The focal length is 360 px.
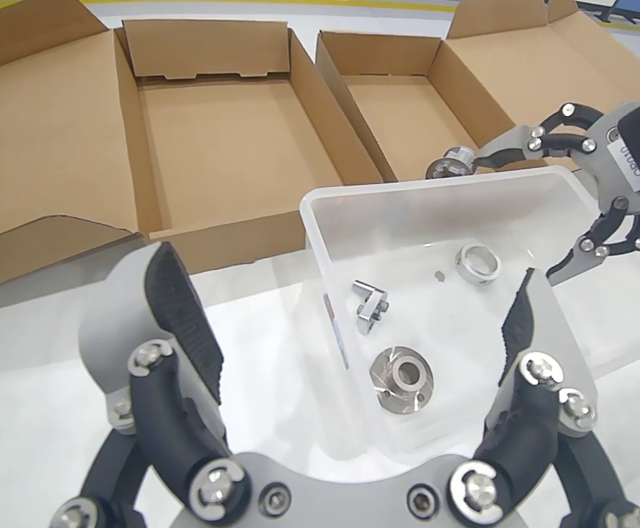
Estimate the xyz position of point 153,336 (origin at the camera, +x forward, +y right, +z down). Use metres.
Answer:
(0.087, -0.040, 0.018)

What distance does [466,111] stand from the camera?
510mm

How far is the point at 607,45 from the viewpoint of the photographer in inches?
19.92

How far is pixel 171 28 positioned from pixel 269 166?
0.212m

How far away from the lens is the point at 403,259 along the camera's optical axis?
0.382 meters

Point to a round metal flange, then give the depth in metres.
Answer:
(401, 377), 0.303 metres

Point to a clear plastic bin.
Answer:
(311, 217)

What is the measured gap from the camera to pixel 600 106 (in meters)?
0.461

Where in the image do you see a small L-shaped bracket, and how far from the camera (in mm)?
(368, 304), 333 mm

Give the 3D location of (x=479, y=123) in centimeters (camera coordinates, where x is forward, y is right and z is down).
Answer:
(49.2, 23.0, -20.3)

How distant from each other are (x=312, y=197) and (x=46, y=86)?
31.6 centimetres

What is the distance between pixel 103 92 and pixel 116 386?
0.372 meters

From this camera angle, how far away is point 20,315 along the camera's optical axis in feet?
0.985

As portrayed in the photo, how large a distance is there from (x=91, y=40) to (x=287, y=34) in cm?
24.4

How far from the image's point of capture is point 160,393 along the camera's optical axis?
0.079 m

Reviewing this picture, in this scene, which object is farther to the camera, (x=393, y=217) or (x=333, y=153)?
(x=333, y=153)

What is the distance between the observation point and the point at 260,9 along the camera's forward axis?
5.421ft

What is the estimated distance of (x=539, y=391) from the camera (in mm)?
74

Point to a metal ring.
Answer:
(477, 262)

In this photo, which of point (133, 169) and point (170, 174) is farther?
point (170, 174)

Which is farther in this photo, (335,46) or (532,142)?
(335,46)
